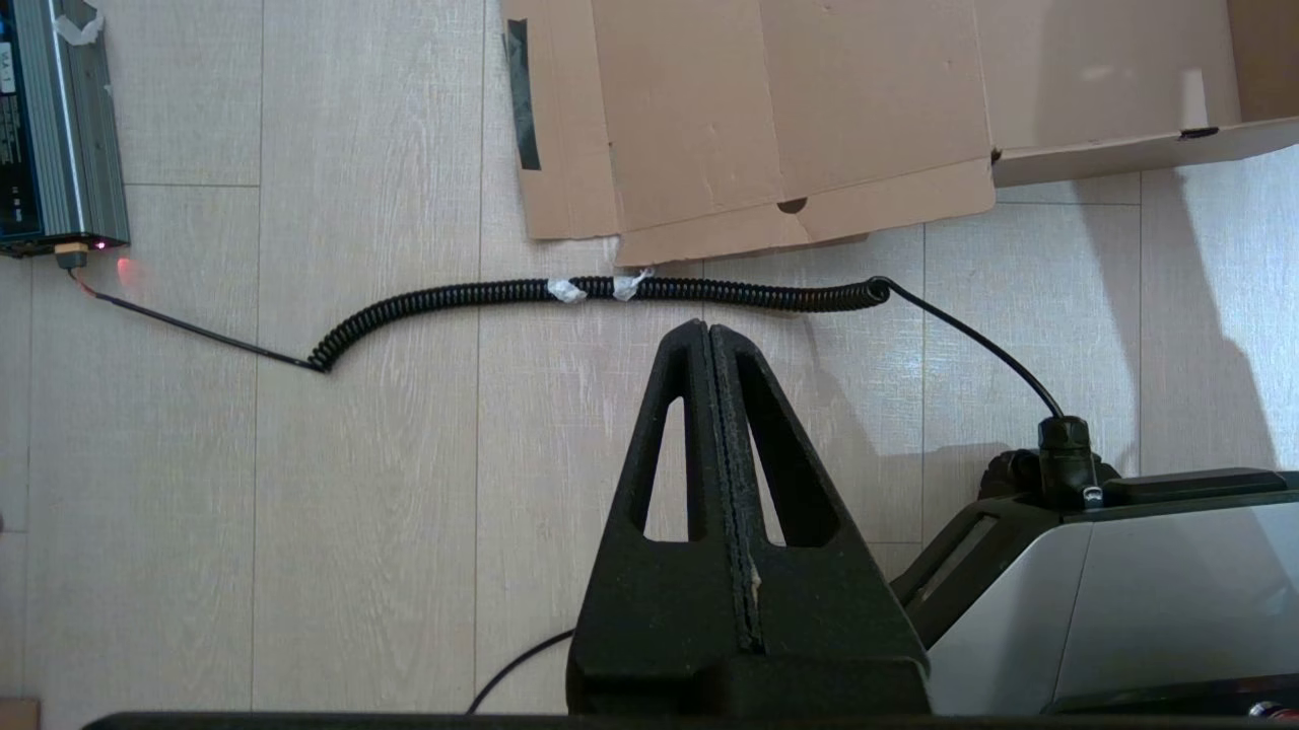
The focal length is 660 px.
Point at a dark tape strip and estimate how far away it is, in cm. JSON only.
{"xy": [516, 39], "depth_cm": 60.3}
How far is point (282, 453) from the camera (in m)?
0.608
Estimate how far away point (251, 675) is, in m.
0.608
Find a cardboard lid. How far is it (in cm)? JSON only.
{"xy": [751, 125], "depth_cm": 56.1}
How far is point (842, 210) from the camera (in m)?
0.532
